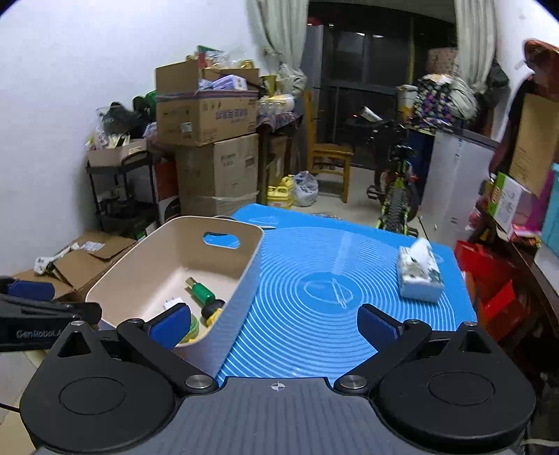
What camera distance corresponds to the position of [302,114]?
6.212 ft

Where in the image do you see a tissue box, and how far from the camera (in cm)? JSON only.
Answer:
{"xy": [419, 277], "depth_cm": 48.2}

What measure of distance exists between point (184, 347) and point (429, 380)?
0.246m

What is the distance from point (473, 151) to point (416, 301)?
1.211m

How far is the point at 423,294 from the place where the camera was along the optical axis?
0.481 m

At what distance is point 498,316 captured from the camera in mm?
710

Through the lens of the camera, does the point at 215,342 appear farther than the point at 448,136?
No

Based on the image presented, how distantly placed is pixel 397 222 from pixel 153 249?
83.4 cm

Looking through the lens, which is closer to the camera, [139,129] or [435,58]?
[139,129]

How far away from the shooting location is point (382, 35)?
2207 mm

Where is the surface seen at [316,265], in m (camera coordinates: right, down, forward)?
(0.083, 0.042, 0.597)

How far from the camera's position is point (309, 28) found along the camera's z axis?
70.68 inches

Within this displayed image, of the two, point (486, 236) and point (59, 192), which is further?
point (486, 236)

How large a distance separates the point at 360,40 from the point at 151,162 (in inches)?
115.10

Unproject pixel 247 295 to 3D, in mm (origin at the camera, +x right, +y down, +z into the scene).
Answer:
(-48, 73, 391)

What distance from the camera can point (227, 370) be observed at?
35.4cm

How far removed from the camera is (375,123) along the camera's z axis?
140.8 cm

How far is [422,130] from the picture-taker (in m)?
1.706
